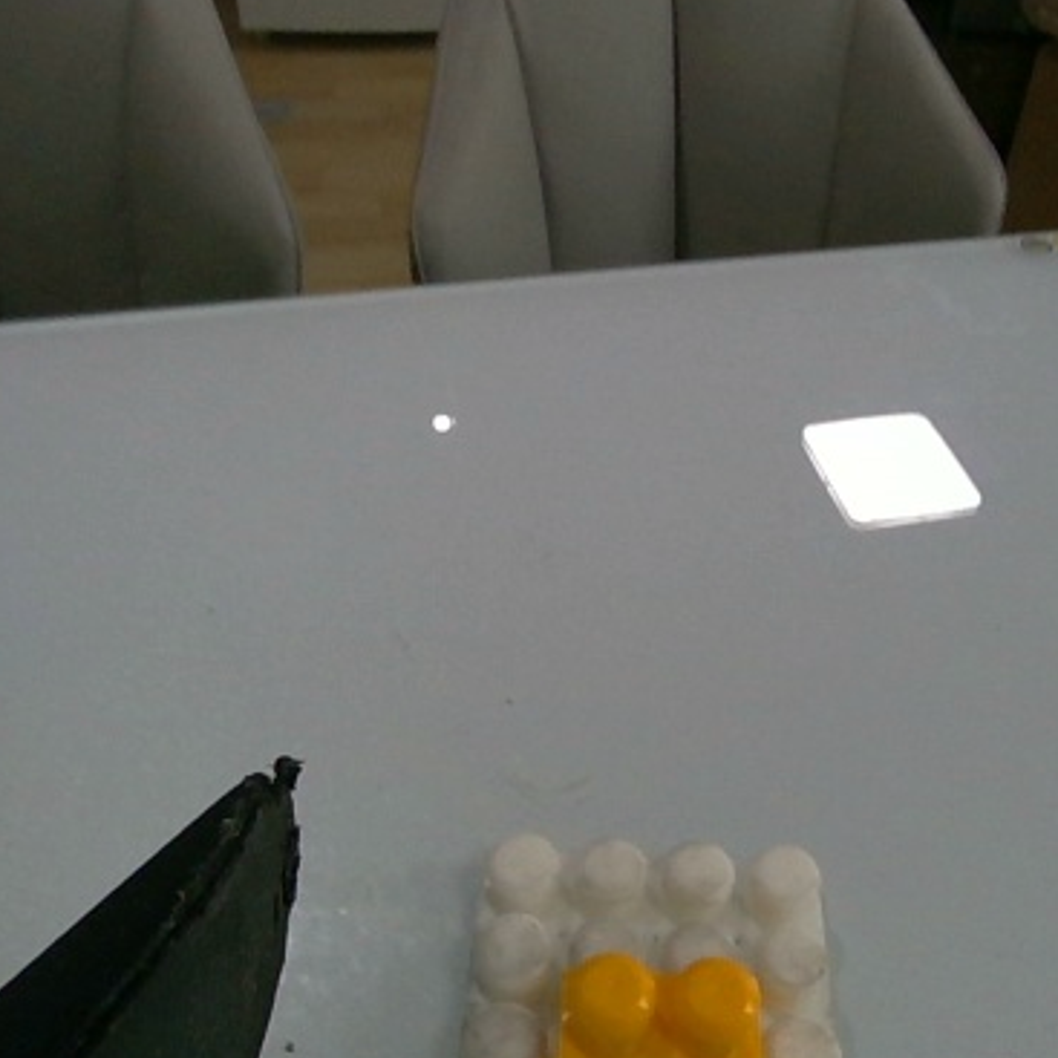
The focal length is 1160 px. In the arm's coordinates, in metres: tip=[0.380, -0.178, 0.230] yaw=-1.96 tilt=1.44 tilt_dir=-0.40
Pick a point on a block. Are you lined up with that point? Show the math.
Block: at (661, 1042)
Going straight down, the gripper lands: below the image
Offset right in the image ≈ 0.032 m
Offset up in the image ≈ 0.109 m
Image right, in the arm's axes = (cos(yaw), sin(yaw)) = (cos(-1.96), sin(-1.96)) = (-0.379, -0.925)
Image up, in the arm's axes = (-sin(yaw), cos(yaw)) = (0.925, -0.379)
Move = offset right × image right + offset up × image up = 0.032 × (-0.379, -0.925) + 0.109 × (0.925, -0.379) = (0.089, -0.071) m
Target = tip + move = (0.380, -0.178) + (0.089, -0.071) = (0.469, -0.249) m
Length of the move = √(0.089² + (-0.071)²) = 0.114 m
Lined up (within 0.02 m)? 0.114 ≥ 0.02, so no
